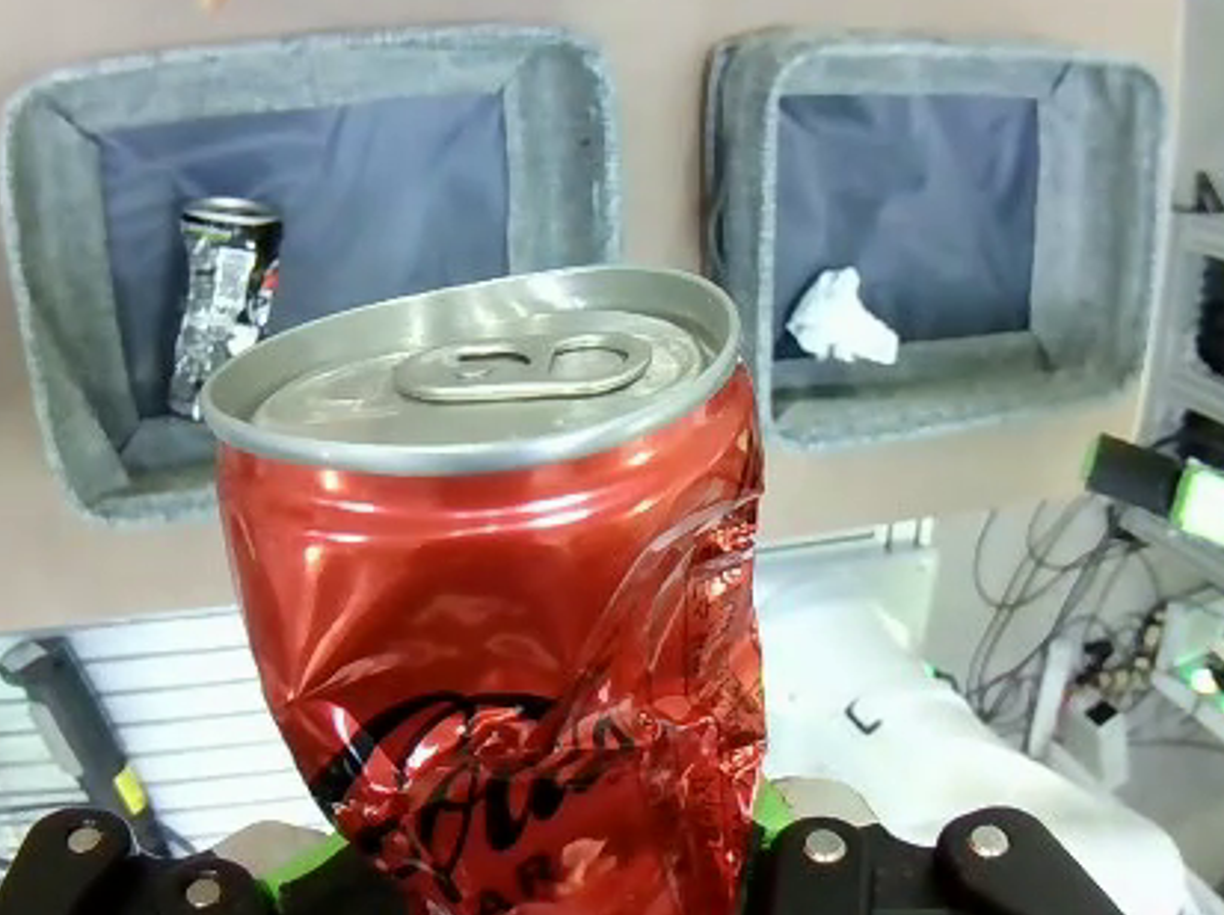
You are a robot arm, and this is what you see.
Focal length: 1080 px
Would you mind estimating how wide the wad is?
(A) 0.091 m (B) 0.048 m (C) 0.026 m (D) 0.014 m
Answer: B
What's the 3D distance the red can at <517, 652> to the wad at <843, 318>?
(A) 0.560 m (B) 0.394 m
Answer: A
Need the farther of the red can at <517, 652> and the wad from the camera.
(A) the wad (B) the red can
Answer: A
Tell me the distance between the camera and the black can at <220, 303>.
(A) 1.047 m (B) 0.512 m (C) 0.123 m (D) 0.251 m
Answer: B
